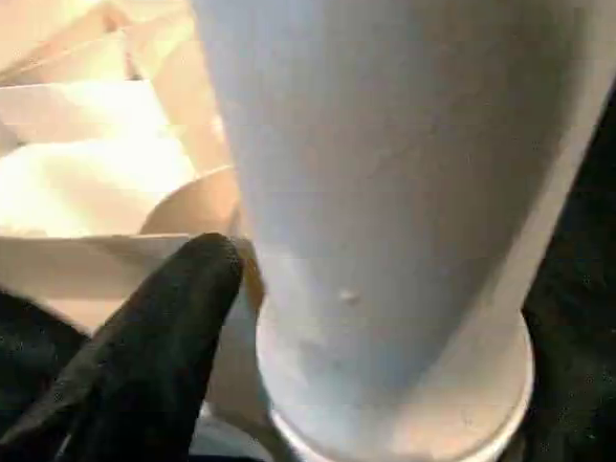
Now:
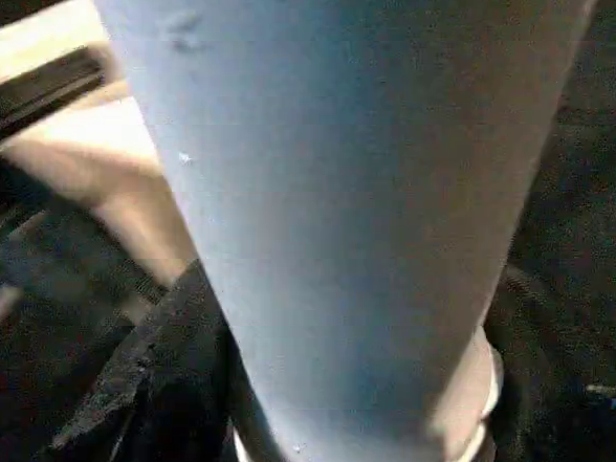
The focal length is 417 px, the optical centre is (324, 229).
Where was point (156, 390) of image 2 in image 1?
on the gripper
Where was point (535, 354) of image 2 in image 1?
on the gripper
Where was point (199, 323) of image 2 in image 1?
on the gripper
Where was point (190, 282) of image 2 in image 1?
on the gripper
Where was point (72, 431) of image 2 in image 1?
on the gripper
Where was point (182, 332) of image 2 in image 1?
on the gripper
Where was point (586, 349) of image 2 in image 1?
on the gripper
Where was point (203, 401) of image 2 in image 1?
on the gripper
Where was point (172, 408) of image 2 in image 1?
on the gripper
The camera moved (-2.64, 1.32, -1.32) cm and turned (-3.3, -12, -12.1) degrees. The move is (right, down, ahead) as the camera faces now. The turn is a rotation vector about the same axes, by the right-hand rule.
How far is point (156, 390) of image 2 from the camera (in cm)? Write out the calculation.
In image 1: it moves with the camera, so can't triangulate
Depth by eye ≈ 6.3 cm
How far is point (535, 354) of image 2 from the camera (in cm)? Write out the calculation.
In image 1: it moves with the camera, so can't triangulate
Depth by eye ≈ 6.9 cm
